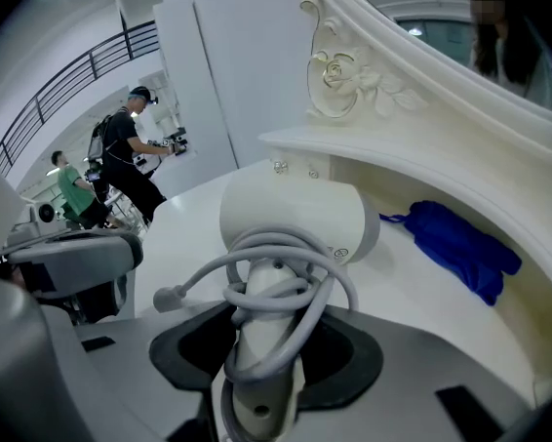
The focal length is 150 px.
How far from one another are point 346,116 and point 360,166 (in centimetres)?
11.6

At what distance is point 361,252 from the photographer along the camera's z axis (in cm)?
10.5

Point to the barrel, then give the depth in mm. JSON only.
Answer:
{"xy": [295, 221], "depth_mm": 95}

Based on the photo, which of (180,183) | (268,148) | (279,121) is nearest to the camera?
(268,148)

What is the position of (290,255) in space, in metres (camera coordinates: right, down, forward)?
(0.008, 0.019, 0.082)

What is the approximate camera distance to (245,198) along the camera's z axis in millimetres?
97

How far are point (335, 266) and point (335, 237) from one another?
0.02 metres

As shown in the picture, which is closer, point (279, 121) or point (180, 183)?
point (279, 121)

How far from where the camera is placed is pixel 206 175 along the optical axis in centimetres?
101.4

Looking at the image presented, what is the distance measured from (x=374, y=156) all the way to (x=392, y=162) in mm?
17

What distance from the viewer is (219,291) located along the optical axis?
0.13m

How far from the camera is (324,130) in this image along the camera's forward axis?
25.2 cm

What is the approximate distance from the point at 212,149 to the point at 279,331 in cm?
115.0

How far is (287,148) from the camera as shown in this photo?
0.22 m

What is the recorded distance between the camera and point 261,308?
6.7cm

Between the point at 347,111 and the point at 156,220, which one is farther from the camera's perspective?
the point at 156,220

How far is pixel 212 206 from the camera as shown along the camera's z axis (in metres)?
0.28

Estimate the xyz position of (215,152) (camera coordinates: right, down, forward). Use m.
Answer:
(-0.437, -0.503, 0.975)
